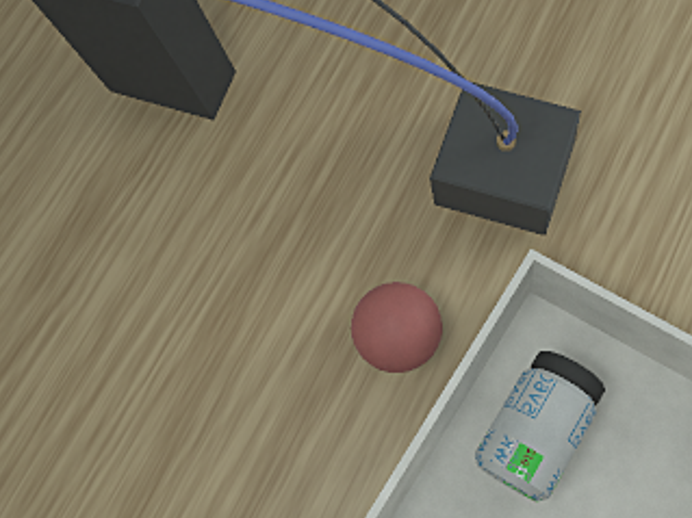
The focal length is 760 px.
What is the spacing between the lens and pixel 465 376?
0.52m

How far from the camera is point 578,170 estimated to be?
0.63 m

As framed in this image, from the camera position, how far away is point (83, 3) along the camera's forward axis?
603mm

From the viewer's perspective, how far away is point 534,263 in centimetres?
53.6

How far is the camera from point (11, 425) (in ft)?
2.11

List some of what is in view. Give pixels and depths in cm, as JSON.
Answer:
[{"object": "ball", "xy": [395, 328], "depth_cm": 54.0}, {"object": "jar", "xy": [541, 425], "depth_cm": 49.7}]
